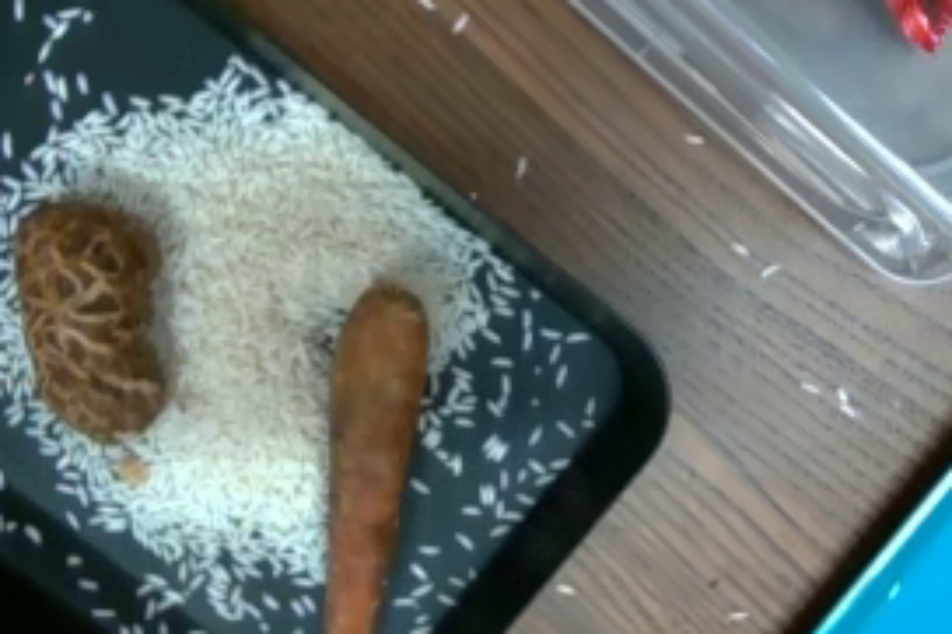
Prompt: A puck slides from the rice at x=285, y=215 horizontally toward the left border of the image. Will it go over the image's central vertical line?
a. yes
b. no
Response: b

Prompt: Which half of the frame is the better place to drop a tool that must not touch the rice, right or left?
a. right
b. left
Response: a

